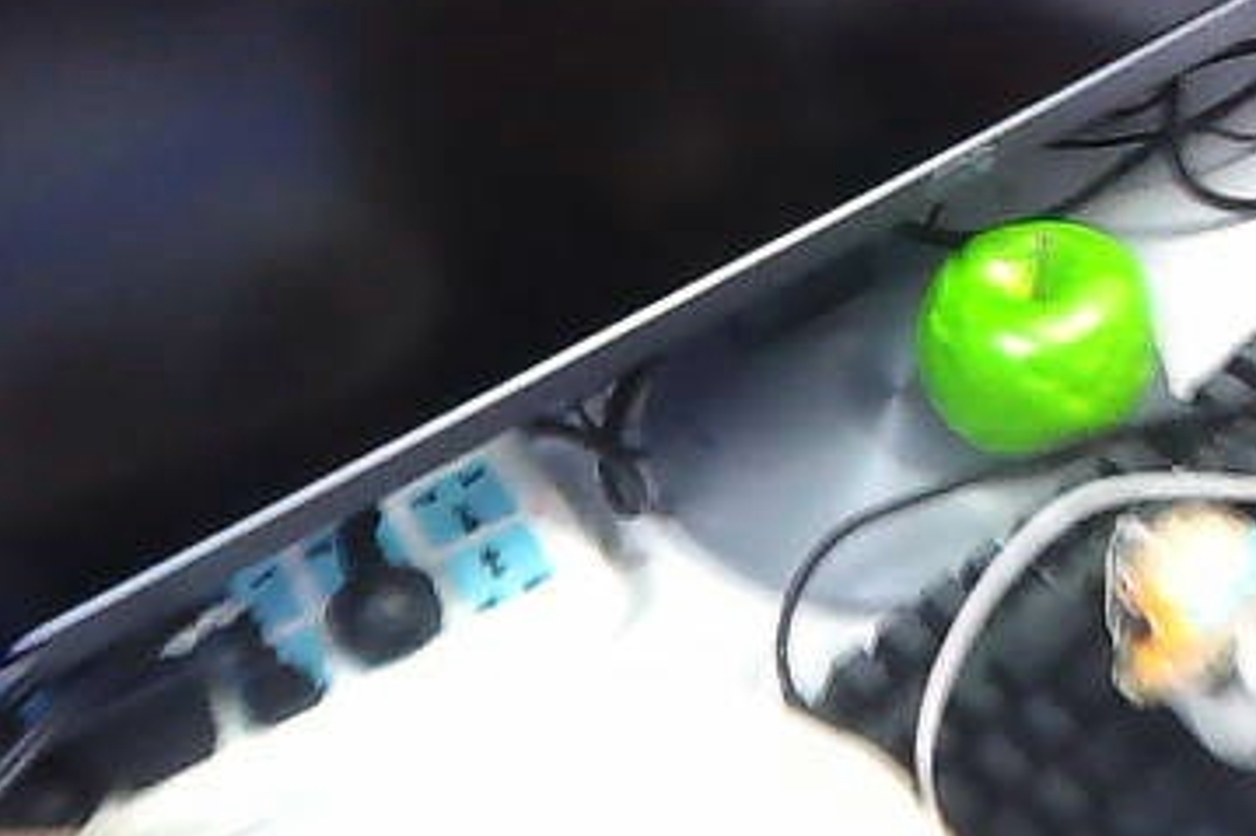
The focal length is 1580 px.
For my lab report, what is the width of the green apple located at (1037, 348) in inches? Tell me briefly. Something like 3.0 inches.
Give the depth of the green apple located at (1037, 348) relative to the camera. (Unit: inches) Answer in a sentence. I'd estimate 20.6 inches.
